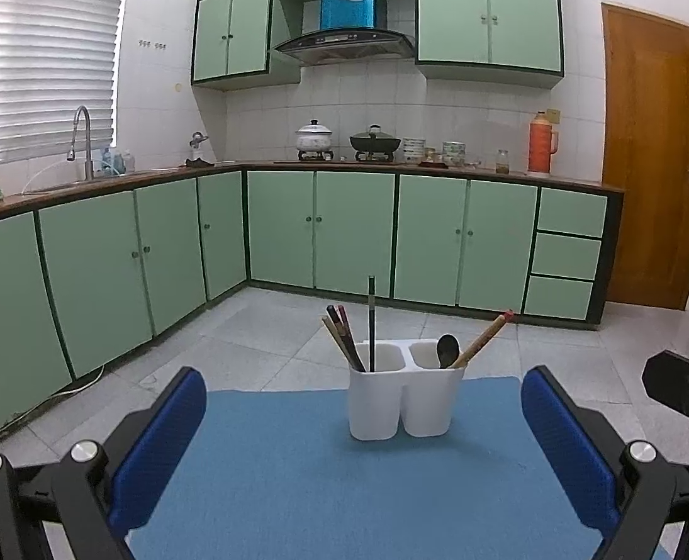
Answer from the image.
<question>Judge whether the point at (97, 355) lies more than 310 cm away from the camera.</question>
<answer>no</answer>
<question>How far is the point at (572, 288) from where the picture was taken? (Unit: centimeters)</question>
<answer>approx. 177.4 cm</answer>
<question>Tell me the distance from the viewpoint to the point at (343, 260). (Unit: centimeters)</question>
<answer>approx. 218.6 cm</answer>
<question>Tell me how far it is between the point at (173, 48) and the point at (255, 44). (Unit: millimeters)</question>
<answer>approx. 581 mm</answer>
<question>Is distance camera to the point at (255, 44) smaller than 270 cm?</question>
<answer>yes</answer>
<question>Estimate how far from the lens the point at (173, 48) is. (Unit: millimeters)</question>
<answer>approx. 2029 mm</answer>
